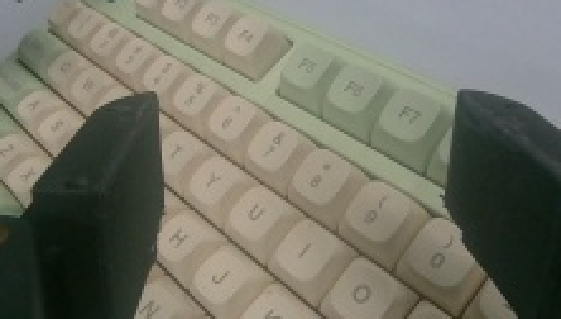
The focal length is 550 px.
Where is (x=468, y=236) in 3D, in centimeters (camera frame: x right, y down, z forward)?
(3.3, 1.3, 9.7)

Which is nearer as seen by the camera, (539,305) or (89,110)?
(539,305)

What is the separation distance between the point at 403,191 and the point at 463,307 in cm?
3.4

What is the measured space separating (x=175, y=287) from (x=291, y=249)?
0.116 feet

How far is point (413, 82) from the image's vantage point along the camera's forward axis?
16.1cm

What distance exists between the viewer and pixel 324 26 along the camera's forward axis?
23.5 cm

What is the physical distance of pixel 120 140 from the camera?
8.1 cm

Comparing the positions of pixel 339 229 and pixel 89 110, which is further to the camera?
pixel 89 110

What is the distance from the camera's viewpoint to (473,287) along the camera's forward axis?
12.5cm

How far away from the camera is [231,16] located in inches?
7.57

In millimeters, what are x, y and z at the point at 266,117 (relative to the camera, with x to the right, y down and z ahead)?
(-4, -13, 168)

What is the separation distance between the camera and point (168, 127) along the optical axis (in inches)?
7.12

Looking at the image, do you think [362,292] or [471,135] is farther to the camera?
[362,292]

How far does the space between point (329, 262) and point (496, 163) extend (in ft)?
0.202

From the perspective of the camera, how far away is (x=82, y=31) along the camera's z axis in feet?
0.723

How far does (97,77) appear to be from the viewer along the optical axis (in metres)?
0.205

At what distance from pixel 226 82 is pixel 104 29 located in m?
0.063

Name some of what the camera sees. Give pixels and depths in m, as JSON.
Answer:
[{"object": "keyboard", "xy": [213, 24], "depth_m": 0.194}]
